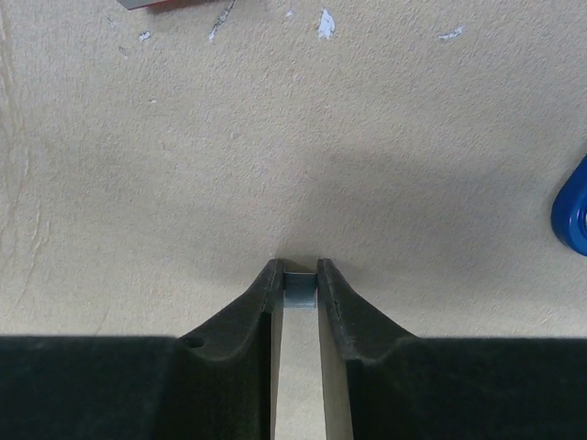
lens-to-pixel (290,408) distance: 18.7 cm
lens-to-pixel (348,279) distance: 15.4 cm
lens-to-pixel (15,168) distance: 13.9 cm
lens-to-pixel (373,320) distance: 8.7 cm
lens-to-pixel (328,282) distance: 11.4 cm
lens-to-pixel (557,219) distance: 13.5 cm
